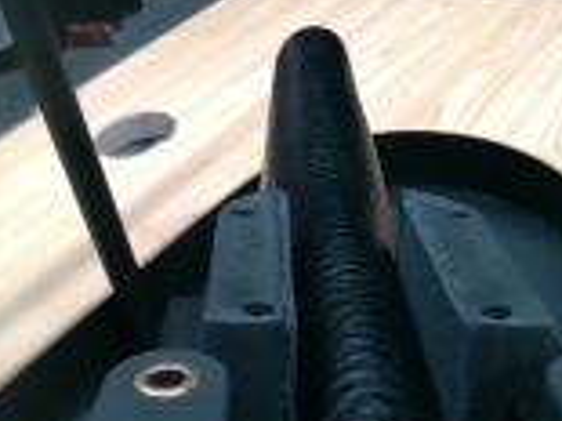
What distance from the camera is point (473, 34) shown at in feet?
1.605

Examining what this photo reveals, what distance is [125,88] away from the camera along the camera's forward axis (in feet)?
1.674

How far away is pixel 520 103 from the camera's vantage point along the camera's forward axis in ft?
1.366

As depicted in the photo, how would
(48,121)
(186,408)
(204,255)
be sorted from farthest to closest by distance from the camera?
(204,255)
(48,121)
(186,408)

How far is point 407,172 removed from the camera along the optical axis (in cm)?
35.9

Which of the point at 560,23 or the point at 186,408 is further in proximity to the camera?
the point at 560,23

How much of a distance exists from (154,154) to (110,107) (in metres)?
0.074

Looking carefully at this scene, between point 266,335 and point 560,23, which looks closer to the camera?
point 266,335

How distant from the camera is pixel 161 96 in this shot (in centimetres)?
49.5

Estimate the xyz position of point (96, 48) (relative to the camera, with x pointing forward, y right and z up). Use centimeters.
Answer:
(183.8, -43.4, 37.8)

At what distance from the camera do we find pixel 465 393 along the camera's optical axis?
80 millimetres

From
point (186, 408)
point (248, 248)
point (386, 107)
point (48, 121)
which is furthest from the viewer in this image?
point (386, 107)

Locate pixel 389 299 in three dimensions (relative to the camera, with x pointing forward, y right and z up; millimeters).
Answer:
(101, 14, -11)

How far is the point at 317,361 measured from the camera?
90 millimetres

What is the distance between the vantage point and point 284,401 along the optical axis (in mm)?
79

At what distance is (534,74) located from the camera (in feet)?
1.441

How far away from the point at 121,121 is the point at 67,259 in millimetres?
129

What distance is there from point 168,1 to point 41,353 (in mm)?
1737

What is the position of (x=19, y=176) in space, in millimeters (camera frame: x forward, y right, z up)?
(444, -148, 19)

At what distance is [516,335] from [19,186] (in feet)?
1.294

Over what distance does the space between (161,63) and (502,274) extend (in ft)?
1.534
